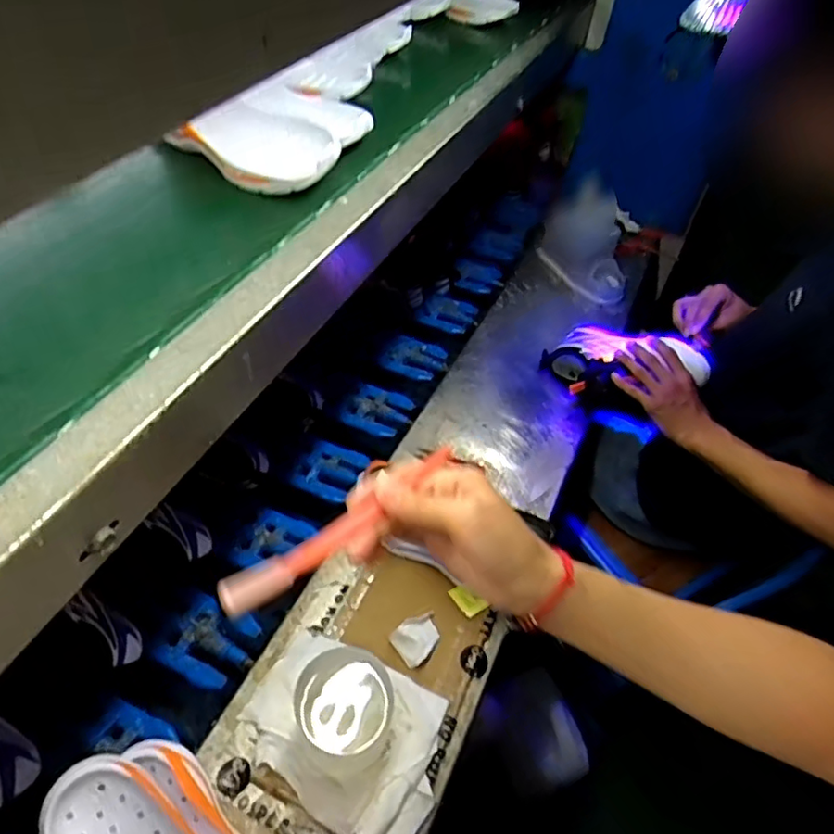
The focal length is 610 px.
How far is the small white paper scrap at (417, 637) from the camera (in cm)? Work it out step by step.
Edge pixels: (390, 644), (432, 613)
Physical size ≈ 5.7 cm
Apparent size = √((432 - 390)² + (644 - 613)²) = 52 px
Distance from the camera = focal length × physical size / apparent size = 610 × 5.7 / 52 = 66.9 cm
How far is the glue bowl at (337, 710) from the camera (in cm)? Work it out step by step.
Edge pixels: (343, 645), (343, 776)
Physical size ≈ 12.8 cm
Apparent size = 776 - 645 = 131 px
Distance from the camera = focal length × physical size / apparent size = 610 × 12.8 / 131 = 59.6 cm
